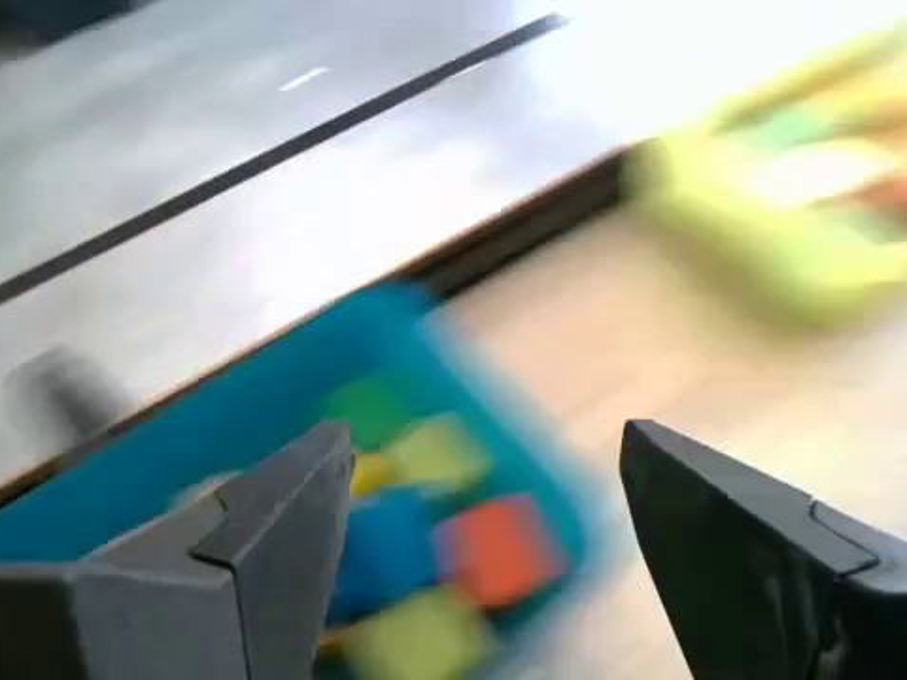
the pale yellow-green block at pixel (437, 456) range from camera: 22.1 cm.
the cube at pixel (499, 550) camera range: 18.9 cm.
the cube at pixel (499, 550) width estimate: 3.3 cm.
depth reading for the blue block at pixel (386, 563): 18.6 cm.
